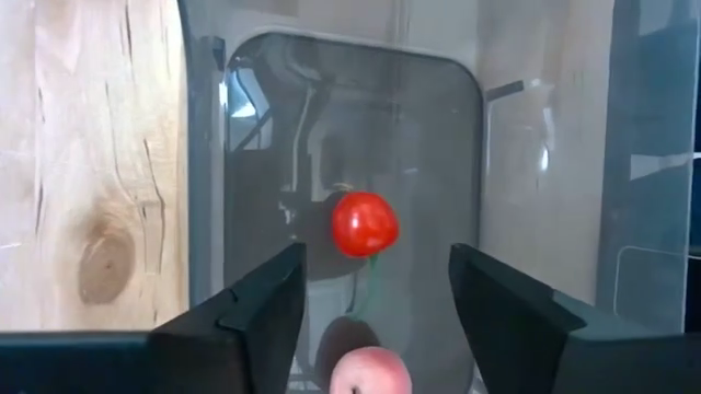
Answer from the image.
Input: How far does the camera sit from point <58, 112>? Answer in a sentence.
Output: It's roughly 0.125 meters from the lens.
Input: How far does the camera sit from point <352, 134>? Answer in a sentence.
Output: It's roughly 0.159 meters from the lens.
Input: How far does the camera sit from point <108, 254>? Answer in a sentence.
Output: It's roughly 0.131 meters from the lens.
